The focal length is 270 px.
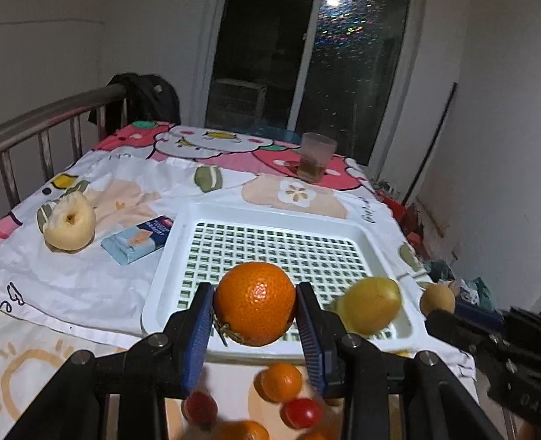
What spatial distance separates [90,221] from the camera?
305mm

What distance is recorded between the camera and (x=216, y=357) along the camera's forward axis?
238 mm

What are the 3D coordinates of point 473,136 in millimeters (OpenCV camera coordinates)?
(1462, -593, 1421)

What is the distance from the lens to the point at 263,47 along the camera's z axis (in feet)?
5.814

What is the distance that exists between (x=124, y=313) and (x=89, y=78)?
7.587 feet

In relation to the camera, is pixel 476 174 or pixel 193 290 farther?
pixel 476 174

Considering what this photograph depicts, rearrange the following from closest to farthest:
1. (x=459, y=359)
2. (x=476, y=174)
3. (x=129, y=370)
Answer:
1. (x=129, y=370)
2. (x=459, y=359)
3. (x=476, y=174)

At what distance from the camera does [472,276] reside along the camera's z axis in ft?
4.275

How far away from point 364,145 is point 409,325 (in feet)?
6.769

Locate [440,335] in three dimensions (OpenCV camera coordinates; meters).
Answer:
(0.106, 0.071, 0.129)

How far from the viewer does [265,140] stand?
88.0 centimetres

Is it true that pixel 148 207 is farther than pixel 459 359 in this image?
Yes

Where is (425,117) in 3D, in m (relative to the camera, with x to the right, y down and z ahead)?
(1.263, -0.823, 1.769)

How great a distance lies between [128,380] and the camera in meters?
0.056

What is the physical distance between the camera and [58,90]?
1.303 m

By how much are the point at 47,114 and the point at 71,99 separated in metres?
0.110

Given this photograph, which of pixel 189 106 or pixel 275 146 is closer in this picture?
pixel 275 146

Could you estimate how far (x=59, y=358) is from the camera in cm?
17.5

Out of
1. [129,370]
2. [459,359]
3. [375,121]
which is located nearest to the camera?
[129,370]

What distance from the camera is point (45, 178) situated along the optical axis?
47.8cm

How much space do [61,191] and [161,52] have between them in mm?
1832

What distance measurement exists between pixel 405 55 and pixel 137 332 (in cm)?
231.1

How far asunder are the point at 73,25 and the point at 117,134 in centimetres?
158.2
